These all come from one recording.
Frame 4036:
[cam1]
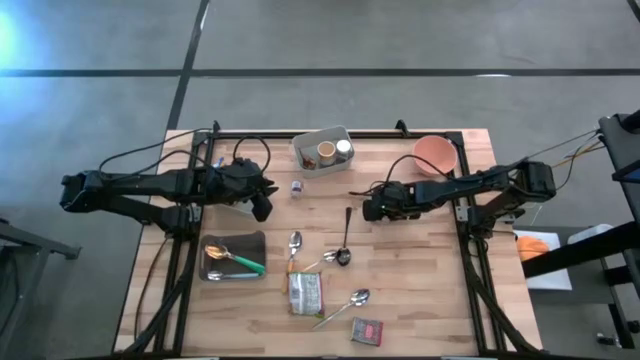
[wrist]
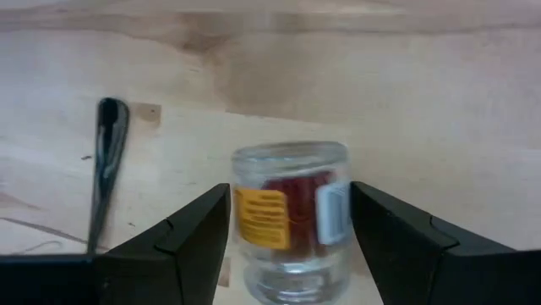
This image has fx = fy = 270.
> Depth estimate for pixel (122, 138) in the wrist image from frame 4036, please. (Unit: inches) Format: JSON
{"result_in": 5.7}
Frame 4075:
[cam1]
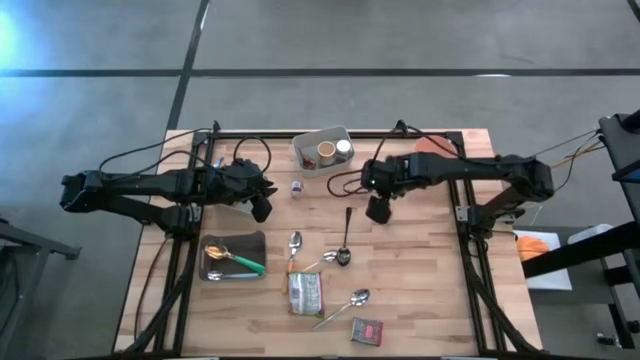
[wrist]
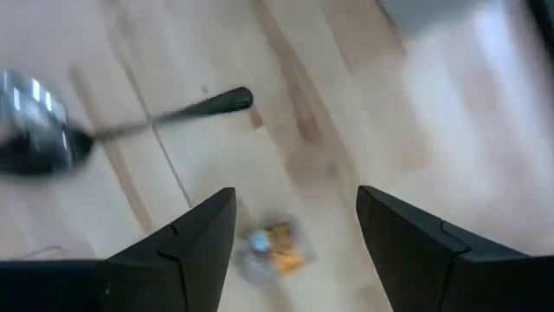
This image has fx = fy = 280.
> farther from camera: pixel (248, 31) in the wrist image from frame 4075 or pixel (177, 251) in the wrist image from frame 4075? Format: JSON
{"result": "pixel (248, 31) in the wrist image from frame 4075"}
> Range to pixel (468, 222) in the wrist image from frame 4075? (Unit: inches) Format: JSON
{"result_in": 10.4}
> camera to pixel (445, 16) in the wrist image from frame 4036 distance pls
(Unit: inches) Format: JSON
{"result_in": 3.8}
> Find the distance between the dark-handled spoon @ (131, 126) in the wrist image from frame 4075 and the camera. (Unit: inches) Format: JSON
{"result_in": 9.2}
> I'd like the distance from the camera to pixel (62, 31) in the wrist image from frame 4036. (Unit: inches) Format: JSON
{"result_in": 5.9}
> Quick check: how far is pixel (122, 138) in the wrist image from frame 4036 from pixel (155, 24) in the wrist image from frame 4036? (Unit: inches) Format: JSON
{"result_in": 2.4}
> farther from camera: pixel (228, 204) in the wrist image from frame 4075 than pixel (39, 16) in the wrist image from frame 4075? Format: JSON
{"result": false}
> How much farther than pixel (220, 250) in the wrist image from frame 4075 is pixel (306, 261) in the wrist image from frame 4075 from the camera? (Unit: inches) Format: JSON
{"result_in": 6.5}
